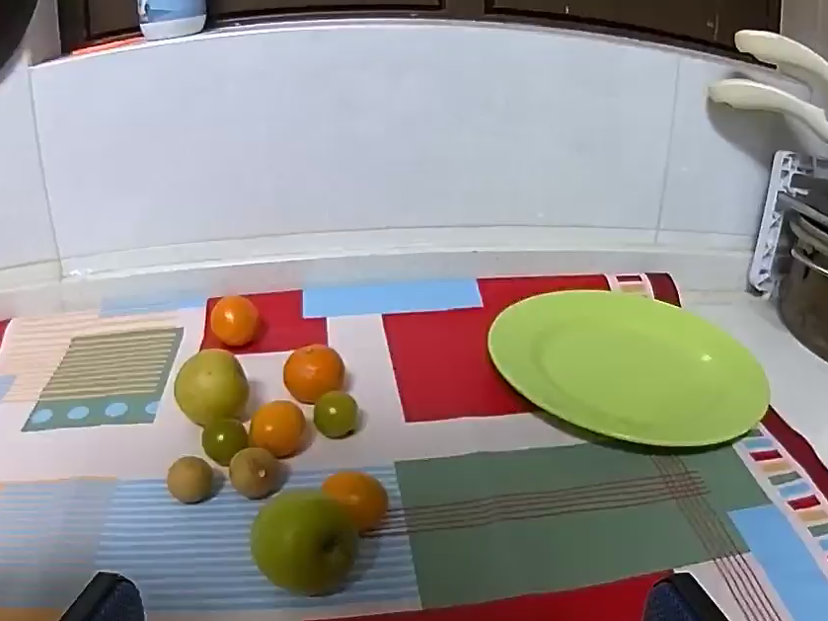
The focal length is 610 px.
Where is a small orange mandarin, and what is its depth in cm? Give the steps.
Pixel: (356, 499)
Opposite edges: (336, 473), (382, 520)
Size in pixels = √((382 − 336)² + (520 − 473)²) = 66 px
Actual size ≈ 3.4 cm
Distance = focal length × actual size / size in pixels = 610 × 3.4 / 66 = 31.4 cm
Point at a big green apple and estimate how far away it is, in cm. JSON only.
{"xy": [304, 541], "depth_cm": 25.8}
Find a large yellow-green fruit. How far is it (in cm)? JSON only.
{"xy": [210, 385], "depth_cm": 36.8}
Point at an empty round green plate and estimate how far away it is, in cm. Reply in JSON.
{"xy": [628, 368], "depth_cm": 44.3}
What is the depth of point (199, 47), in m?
0.42
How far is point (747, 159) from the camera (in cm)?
52.8
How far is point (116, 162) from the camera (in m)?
0.47
